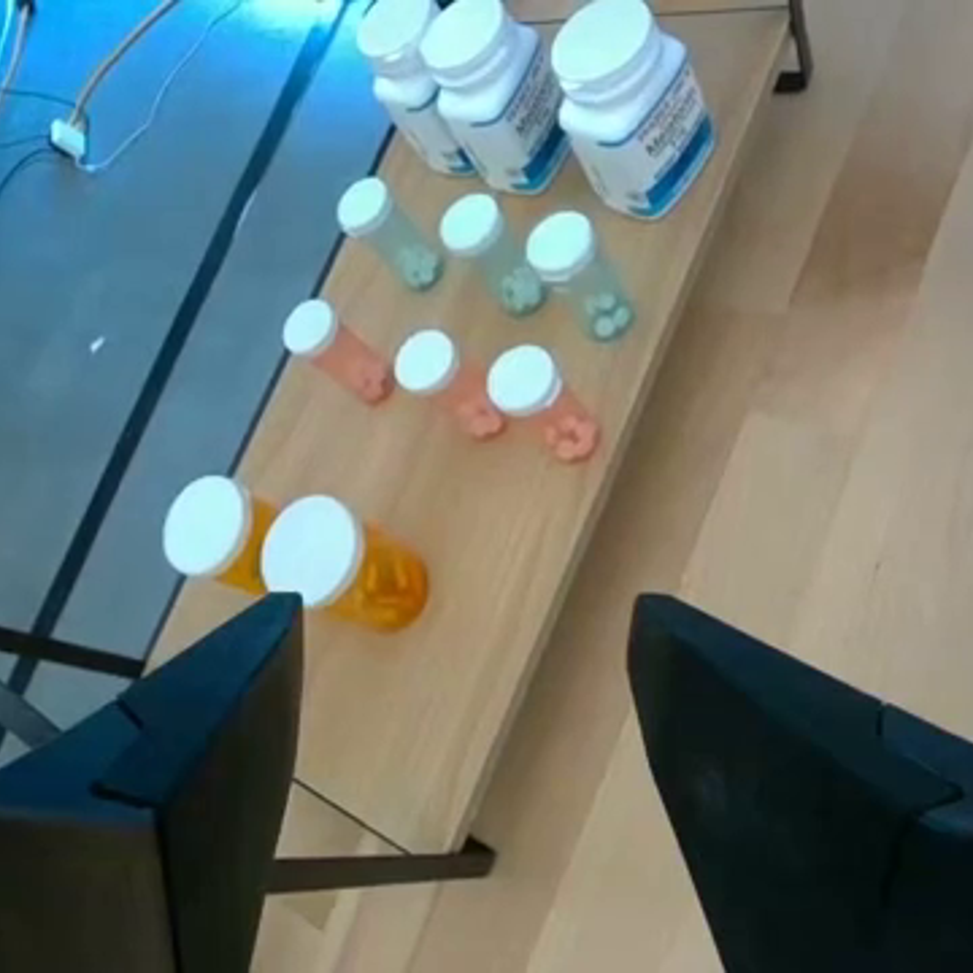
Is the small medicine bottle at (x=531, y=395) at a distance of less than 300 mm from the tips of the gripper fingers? yes
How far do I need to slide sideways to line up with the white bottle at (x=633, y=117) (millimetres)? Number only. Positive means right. 86
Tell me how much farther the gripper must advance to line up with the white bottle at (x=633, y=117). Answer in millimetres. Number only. 275
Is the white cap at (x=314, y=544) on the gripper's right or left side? left
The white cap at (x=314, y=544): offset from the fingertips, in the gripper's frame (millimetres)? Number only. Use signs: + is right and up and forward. [-39, -79, 217]
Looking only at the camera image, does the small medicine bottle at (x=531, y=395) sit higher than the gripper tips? yes
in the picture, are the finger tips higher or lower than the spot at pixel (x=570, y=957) higher
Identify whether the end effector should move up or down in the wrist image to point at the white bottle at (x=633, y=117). up
